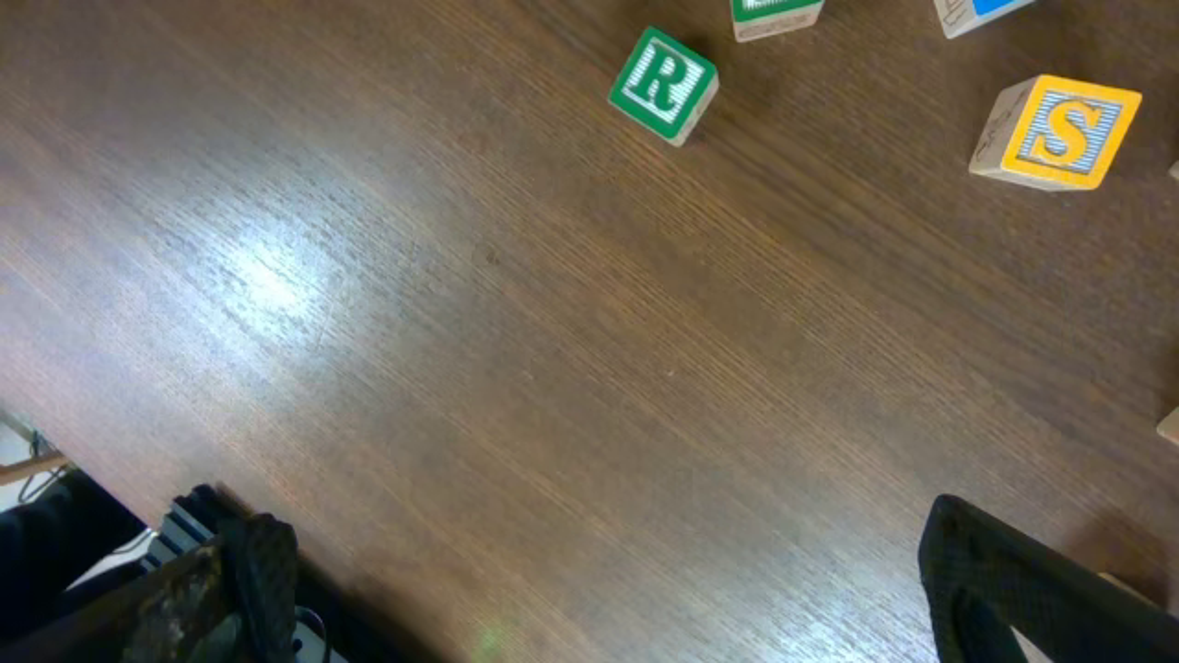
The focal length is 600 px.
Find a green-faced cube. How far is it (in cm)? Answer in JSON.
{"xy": [669, 81], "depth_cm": 21.6}
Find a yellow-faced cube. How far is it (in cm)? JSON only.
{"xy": [1058, 126], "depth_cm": 19.0}
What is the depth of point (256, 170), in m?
0.304
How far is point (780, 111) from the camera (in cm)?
23.7
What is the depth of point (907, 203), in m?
0.233
